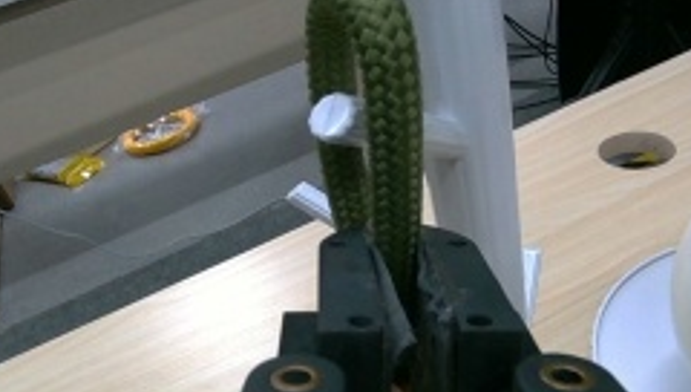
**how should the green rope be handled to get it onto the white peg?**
keep the loop open and ease it over the tip of the peg so it doesn't snag.

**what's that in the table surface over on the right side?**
a round cable hole

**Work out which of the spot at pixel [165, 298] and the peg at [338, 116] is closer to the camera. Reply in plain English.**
The peg at [338, 116] is the nearer one.

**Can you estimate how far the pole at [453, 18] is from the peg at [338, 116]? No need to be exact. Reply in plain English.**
They're about 32 mm apart.

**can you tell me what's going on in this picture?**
a dark gripper is holding a loop of green braided rope next to a white stand with a peg sticking out of it. the stand is on a light wooden table that has a round hole in it. off to the left there's a grey area with a couple of yellow and orange things on it.

